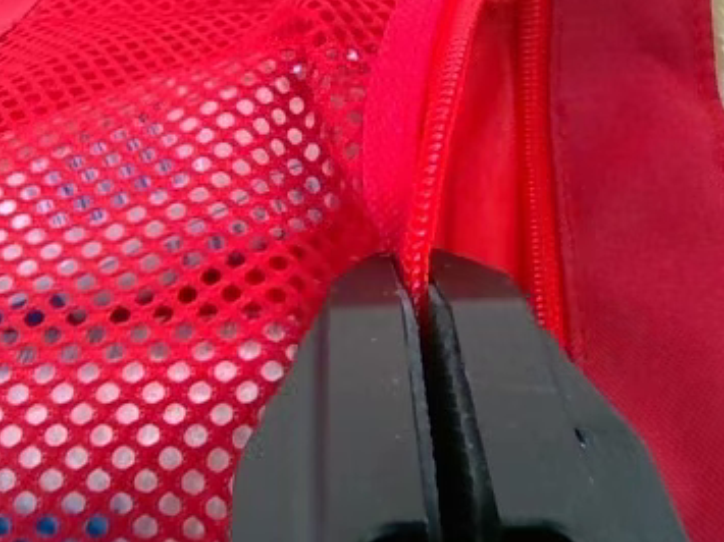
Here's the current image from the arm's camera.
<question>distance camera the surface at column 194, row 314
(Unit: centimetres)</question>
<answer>10.6</answer>
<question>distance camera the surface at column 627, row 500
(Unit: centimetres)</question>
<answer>6.2</answer>
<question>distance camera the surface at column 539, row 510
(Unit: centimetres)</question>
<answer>5.9</answer>
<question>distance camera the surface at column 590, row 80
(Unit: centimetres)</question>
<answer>13.9</answer>
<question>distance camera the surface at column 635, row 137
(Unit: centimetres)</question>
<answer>13.5</answer>
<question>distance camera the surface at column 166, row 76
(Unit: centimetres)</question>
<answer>13.5</answer>
